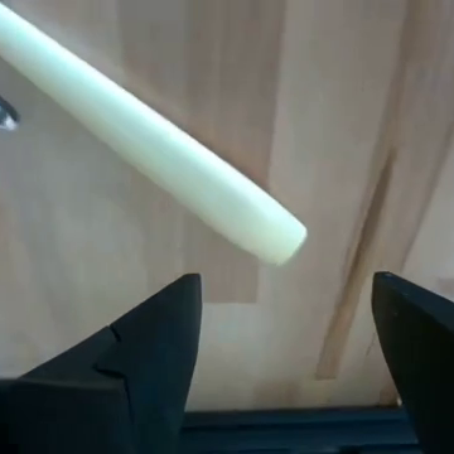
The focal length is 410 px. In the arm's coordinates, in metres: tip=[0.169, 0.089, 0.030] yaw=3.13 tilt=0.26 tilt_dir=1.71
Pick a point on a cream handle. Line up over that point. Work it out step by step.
Cream handle: pixel (237, 208)
Where the gripper would land: (285, 224)
Gap right in the image: about -0.015 m
Gap up in the image: about 0.008 m
Image right, in the arm's axes = (cos(yaw), sin(yaw)) = (cos(3.13), sin(3.13)) = (-1.000, 0.012)
Image up, in the arm's axes = (-sin(yaw), cos(yaw)) = (-0.012, -1.000)
Move = gap right * image right + gap up * image up = -0.015 * (-1.000, 0.012) + 0.008 * (-0.012, -1.000) = (0.015, -0.008) m
Target = tip + move = (0.169, 0.089) + (0.015, -0.008) = (0.184, 0.081) m
Distance to move = sqrt(0.015^2 + (-0.008)^2) = 0.017 m
Lined up to begin with (within 0.02 m)? 0.017 < 0.02, so yes
